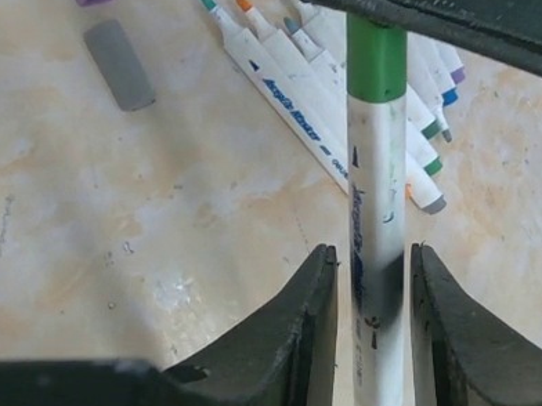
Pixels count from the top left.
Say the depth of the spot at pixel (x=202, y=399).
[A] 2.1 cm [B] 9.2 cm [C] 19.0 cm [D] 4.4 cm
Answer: [D] 4.4 cm
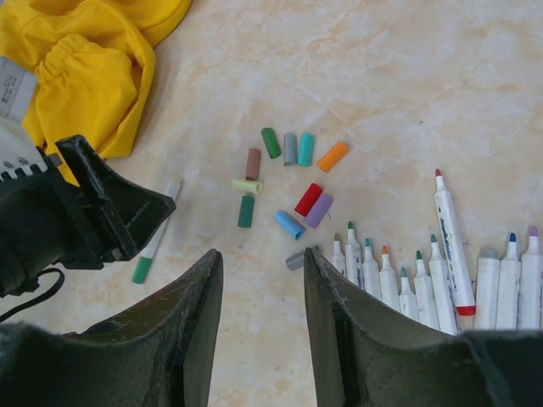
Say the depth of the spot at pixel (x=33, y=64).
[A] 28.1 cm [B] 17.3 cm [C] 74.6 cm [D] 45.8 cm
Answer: [D] 45.8 cm
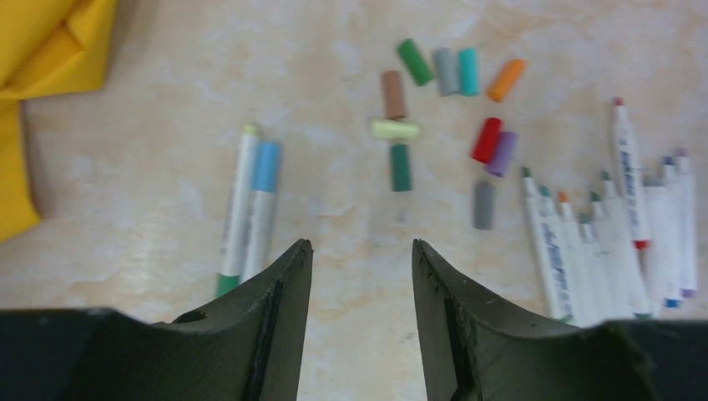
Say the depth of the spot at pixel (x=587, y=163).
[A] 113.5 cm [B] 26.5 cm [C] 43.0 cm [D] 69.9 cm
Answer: [B] 26.5 cm
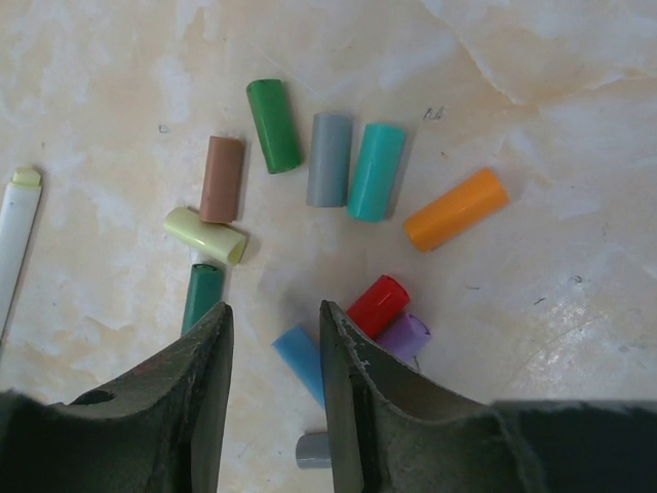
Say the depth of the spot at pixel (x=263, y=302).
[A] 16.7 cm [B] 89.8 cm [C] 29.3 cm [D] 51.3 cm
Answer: [A] 16.7 cm
